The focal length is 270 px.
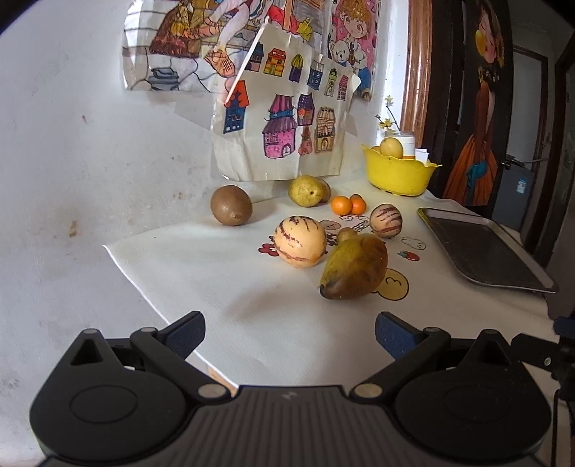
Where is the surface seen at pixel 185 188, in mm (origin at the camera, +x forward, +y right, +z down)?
(335, -142, -83)

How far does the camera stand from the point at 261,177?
1.354ft

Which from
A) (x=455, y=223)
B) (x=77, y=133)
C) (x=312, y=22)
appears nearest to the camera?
(x=77, y=133)

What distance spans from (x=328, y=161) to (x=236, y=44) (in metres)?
0.338

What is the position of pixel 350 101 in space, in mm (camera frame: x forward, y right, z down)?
(567, 147, -360)

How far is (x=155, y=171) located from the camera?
29.0 cm

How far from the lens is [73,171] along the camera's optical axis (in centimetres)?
20.6

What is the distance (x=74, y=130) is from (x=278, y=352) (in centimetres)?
29.2

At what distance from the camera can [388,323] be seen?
0.118 metres

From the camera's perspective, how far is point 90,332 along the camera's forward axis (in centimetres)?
7.6

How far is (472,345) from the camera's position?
0.240 ft

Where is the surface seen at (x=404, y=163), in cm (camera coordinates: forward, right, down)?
(55.1, 26.2, -19.7)

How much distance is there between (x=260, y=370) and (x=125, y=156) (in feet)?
0.881

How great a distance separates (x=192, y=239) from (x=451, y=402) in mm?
299

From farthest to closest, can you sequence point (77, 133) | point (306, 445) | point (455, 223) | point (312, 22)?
point (455, 223) > point (312, 22) > point (77, 133) > point (306, 445)

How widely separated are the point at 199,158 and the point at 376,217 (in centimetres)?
25.9

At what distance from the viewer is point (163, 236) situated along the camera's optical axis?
0.969 feet

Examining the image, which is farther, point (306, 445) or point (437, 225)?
point (437, 225)

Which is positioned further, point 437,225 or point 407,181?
point 407,181

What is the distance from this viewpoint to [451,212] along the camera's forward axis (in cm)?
50.3

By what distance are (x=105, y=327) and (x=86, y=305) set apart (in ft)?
0.155

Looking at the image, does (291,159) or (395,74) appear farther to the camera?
(395,74)

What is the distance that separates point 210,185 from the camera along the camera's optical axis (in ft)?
1.194
